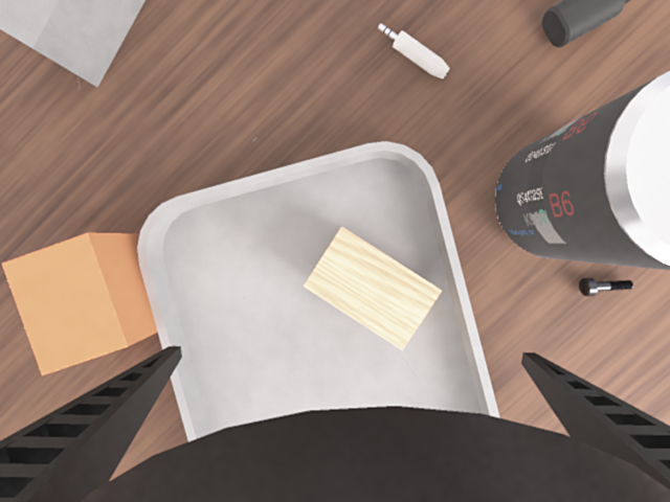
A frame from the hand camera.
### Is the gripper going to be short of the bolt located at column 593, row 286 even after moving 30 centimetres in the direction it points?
no

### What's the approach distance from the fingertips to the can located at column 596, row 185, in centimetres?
The fingertips would come level with the can located at column 596, row 185 after a forward move of 3.6 centimetres.

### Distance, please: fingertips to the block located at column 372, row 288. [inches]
The block located at column 372, row 288 lies roughly 3.7 inches from the fingertips.

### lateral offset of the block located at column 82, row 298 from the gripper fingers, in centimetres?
Taken left-right from the claw, the block located at column 82, row 298 is located 13.6 centimetres to the left.

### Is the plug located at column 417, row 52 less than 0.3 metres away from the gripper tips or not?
yes

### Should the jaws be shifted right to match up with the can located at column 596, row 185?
yes

